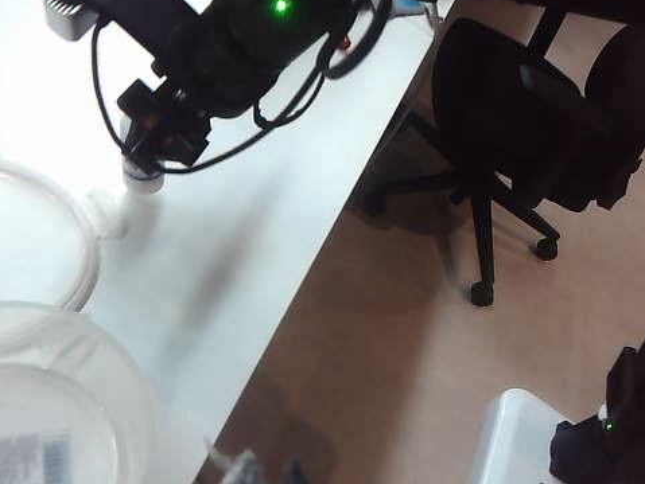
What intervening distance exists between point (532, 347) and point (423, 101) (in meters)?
0.858

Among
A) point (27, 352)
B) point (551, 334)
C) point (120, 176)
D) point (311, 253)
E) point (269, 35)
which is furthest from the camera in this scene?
point (551, 334)

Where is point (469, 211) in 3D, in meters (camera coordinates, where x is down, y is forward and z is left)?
(-0.097, 1.937, -0.468)

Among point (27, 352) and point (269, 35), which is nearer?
point (269, 35)

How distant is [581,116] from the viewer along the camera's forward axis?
1.252 meters

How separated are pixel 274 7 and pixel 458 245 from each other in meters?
1.583

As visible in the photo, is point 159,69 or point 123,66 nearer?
point 159,69

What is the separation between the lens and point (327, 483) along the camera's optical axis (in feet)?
4.156

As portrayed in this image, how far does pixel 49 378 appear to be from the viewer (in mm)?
407

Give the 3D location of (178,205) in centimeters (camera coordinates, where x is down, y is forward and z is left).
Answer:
(-3.2, 52.7, 12.4)

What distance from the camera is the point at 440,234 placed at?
5.988 feet

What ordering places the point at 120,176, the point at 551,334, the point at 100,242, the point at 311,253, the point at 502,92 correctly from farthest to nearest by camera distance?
1. the point at 551,334
2. the point at 502,92
3. the point at 311,253
4. the point at 120,176
5. the point at 100,242

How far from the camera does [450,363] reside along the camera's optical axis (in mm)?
1569

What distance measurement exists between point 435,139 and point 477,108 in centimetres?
47.2

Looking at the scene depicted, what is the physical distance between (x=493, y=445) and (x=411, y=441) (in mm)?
902

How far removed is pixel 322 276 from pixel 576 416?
2.611 feet

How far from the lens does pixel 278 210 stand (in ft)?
1.876

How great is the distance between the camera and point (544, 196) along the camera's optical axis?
1488 millimetres

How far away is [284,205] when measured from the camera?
1.900 feet

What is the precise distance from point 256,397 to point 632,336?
130.1cm

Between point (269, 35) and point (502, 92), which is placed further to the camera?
point (502, 92)

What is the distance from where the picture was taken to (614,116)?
1386 millimetres

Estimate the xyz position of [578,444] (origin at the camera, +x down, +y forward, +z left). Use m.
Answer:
(0.174, 0.524, -0.220)
